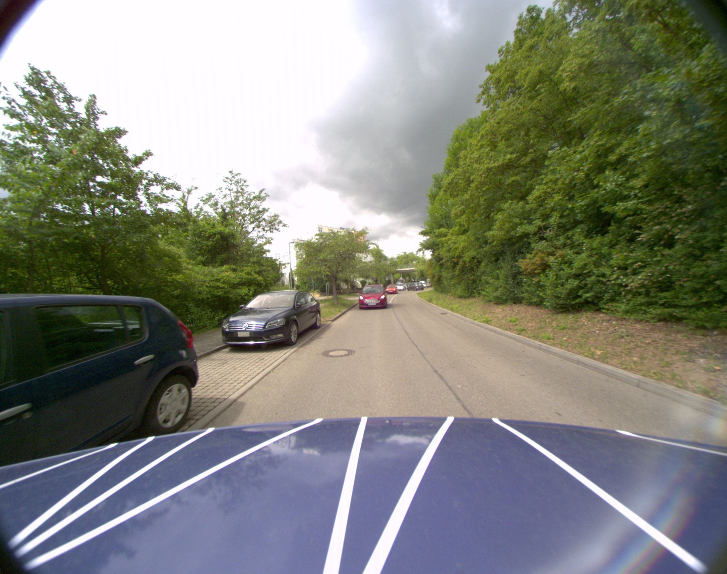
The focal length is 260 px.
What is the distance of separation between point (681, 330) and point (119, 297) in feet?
46.9

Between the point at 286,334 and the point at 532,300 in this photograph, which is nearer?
the point at 286,334

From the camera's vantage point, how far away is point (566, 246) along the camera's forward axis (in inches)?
269

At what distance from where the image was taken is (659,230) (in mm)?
4553

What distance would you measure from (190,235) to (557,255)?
14413 mm

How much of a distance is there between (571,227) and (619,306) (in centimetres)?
233

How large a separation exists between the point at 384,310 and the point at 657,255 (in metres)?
12.8

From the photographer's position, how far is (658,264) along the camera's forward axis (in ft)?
15.9

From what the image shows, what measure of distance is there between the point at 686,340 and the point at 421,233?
1730 centimetres

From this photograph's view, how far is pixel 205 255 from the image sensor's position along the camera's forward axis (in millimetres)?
16716

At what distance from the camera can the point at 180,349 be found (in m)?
2.97

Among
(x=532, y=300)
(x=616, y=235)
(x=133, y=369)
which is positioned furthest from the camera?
(x=532, y=300)

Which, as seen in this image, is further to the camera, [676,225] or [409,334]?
[409,334]

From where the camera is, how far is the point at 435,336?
26.3 ft

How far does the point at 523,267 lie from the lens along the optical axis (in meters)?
8.01

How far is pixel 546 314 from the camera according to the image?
7552mm

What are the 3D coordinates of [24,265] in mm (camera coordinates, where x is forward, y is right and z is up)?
(5084, -6773, 492)

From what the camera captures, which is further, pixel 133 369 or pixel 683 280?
pixel 683 280

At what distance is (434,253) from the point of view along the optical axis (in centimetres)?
2097

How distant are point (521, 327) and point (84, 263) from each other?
12.0m

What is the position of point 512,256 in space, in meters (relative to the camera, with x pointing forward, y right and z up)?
(9.37, 5.43, 1.23)

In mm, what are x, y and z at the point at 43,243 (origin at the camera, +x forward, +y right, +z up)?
(5161, -6500, 929)

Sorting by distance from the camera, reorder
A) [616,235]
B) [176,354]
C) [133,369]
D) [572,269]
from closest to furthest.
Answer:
[133,369] → [176,354] → [616,235] → [572,269]
